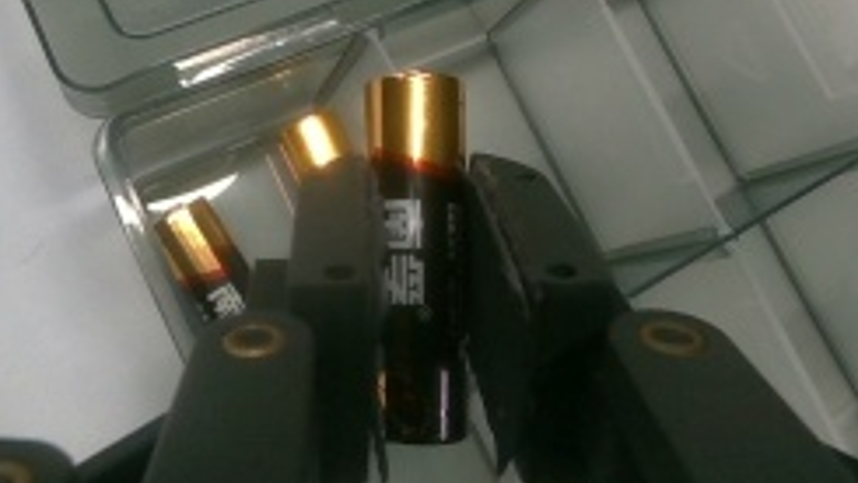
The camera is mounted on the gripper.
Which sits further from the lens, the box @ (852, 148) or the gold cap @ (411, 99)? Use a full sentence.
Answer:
Seen from the camera, of the gold cap @ (411, 99) and the box @ (852, 148) the further one is the box.
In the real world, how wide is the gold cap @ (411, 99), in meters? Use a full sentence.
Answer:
The gold cap @ (411, 99) is roughly 0.012 meters across.
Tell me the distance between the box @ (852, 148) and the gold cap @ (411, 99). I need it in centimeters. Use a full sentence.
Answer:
A string stretched from the box @ (852, 148) to the gold cap @ (411, 99) would measure 12.5 centimeters.
